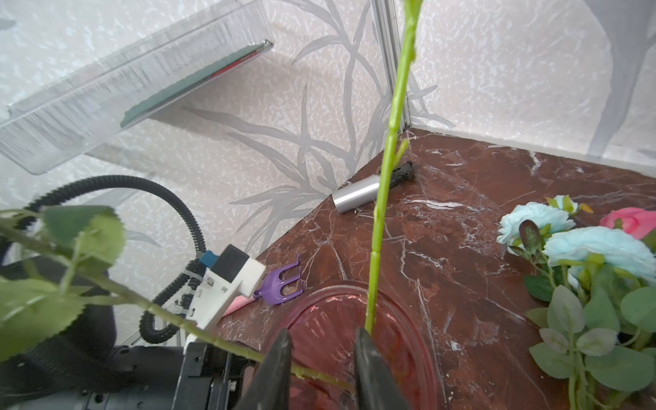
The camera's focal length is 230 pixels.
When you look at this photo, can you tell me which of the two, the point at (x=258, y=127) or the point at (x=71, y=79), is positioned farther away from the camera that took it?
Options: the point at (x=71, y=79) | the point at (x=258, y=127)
the point at (x=258, y=127)
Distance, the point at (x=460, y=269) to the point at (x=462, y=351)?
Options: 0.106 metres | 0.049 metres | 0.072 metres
0.106 metres
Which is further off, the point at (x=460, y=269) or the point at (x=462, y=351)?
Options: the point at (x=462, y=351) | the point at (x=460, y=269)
the point at (x=460, y=269)
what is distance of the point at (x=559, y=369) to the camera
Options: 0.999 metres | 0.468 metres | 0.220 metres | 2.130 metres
0.220 metres
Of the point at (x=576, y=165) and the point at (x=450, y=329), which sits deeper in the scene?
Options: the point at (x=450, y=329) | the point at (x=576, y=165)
the point at (x=576, y=165)
